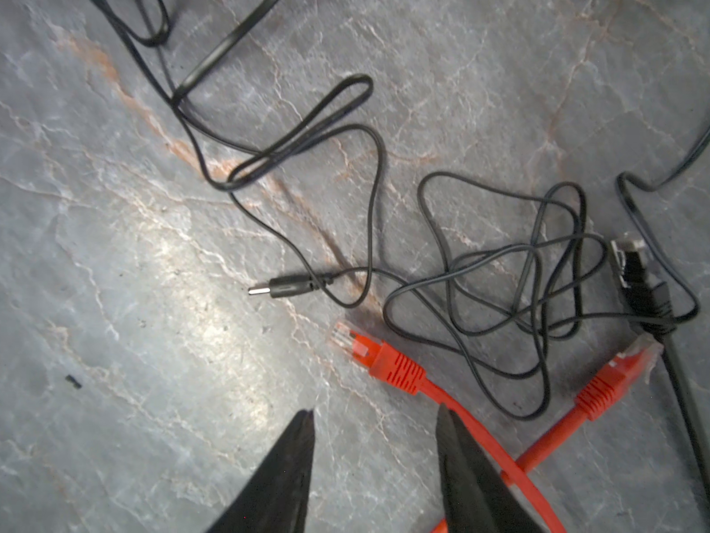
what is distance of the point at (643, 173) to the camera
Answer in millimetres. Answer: Depth: 125 millimetres.
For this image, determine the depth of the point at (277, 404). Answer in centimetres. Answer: About 14.0 centimetres.
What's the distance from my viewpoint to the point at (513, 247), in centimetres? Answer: That's 12.8 centimetres.
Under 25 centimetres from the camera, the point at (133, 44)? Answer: yes
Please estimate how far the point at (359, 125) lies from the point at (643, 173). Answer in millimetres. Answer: 129 millimetres or so.
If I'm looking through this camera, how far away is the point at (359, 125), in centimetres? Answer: 12.6 centimetres.
